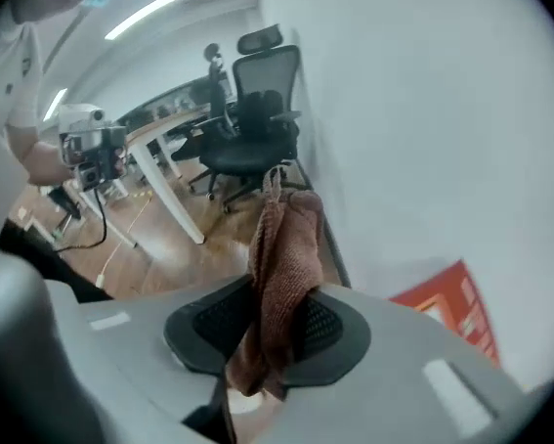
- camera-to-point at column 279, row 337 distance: 0.088 m
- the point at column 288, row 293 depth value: 0.087 m
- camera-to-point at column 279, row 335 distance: 0.088 m
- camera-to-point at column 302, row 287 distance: 0.087 m
